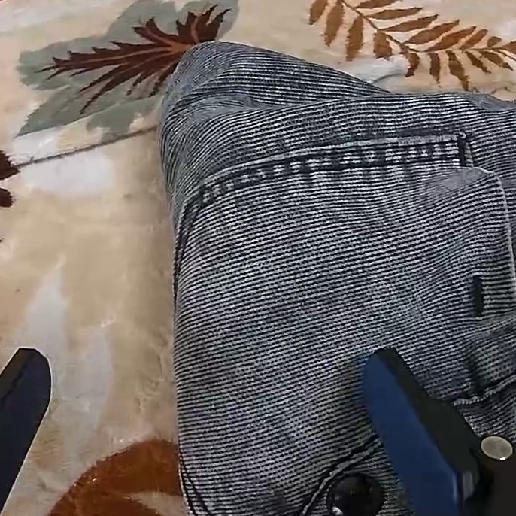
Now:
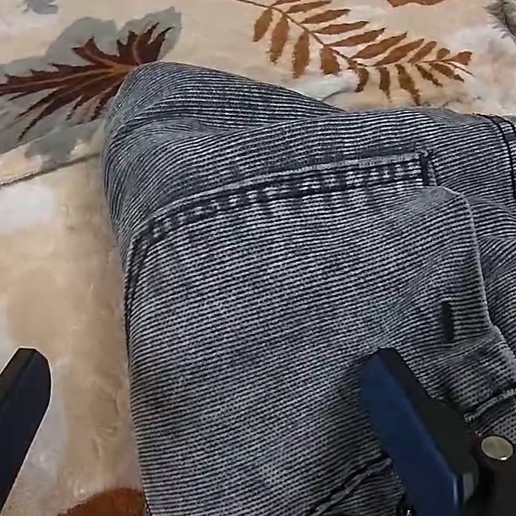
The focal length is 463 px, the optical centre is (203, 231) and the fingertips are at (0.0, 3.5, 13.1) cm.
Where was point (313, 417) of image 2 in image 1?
[340, 378]
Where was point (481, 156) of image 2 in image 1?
out of view
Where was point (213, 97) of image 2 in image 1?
[265, 75]
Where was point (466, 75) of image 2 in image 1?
out of view
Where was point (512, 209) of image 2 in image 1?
out of view
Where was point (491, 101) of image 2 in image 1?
out of view
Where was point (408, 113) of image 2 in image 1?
[450, 97]
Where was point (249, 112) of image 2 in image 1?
[298, 90]
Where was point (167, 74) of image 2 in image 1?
[222, 52]
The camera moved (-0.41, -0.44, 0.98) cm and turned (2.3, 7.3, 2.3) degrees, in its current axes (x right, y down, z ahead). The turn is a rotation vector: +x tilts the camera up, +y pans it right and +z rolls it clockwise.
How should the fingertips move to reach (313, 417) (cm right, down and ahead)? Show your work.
Same point in image 1: (340, 378)
Lens distortion: too large to triangulate
Depth ≈ 10.3 cm
Right of the camera ≈ 2.6 cm
Down from the camera ≈ 4.5 cm
Offset = (right, down, depth) - fingertips = (2.6, 4.5, 10.3) - (0.0, 3.5, 13.1) = (2.6, 1.0, -2.8) cm
Between the fingers? maybe
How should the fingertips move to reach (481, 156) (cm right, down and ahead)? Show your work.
Same point in image 1: out of view, so can't triangulate
Depth ≈ 13.6 cm
Right of the camera ≈ 9.5 cm
Down from the camera ≈ -2.6 cm
Offset = (right, down, depth) - fingertips = (9.5, -2.6, 13.6) - (0.0, 3.5, 13.1) = (9.5, -6.1, 0.5) cm
Between the fingers? no
